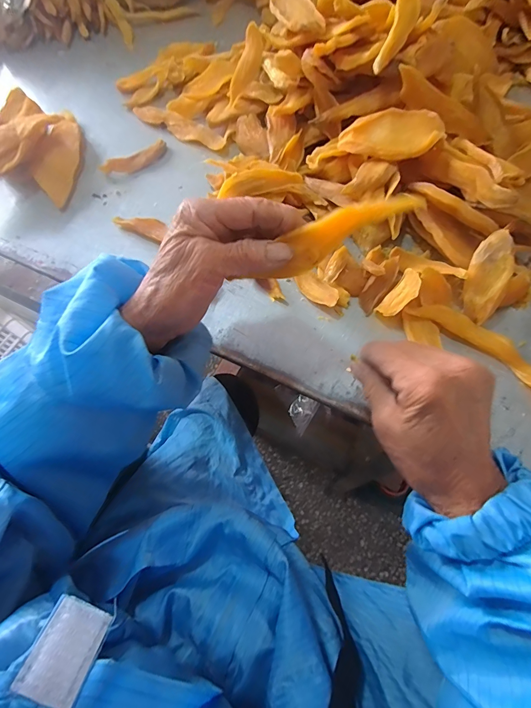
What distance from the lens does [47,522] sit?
28.8 centimetres

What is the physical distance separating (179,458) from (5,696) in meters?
0.376

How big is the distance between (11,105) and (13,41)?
22.5 cm

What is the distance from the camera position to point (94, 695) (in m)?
0.156

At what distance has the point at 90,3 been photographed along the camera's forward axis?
1.985ft

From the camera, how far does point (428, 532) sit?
0.212 meters

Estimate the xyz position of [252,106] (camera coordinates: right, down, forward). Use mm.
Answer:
(-18, -330, 476)

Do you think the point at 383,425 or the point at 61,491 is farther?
the point at 61,491

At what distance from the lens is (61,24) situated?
0.604m

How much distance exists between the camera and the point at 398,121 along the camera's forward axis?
0.378 meters

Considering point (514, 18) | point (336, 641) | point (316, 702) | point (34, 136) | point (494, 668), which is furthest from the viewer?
point (514, 18)

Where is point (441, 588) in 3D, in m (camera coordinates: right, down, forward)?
(0.121, 0.161, 0.244)

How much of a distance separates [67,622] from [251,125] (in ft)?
1.696

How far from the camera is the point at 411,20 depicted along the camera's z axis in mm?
388

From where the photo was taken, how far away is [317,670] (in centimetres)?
28.6

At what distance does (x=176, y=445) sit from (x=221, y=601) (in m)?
0.247

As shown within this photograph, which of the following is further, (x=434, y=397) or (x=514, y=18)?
(x=514, y=18)

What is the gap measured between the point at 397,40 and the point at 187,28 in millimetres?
441

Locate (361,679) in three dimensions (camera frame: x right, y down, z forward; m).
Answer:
(0.091, 0.307, 0.336)

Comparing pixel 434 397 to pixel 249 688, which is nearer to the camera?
pixel 434 397

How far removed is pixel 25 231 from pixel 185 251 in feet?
1.040

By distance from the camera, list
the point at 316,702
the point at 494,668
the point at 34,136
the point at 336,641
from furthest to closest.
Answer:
the point at 34,136
the point at 336,641
the point at 316,702
the point at 494,668

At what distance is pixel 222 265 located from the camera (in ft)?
0.735
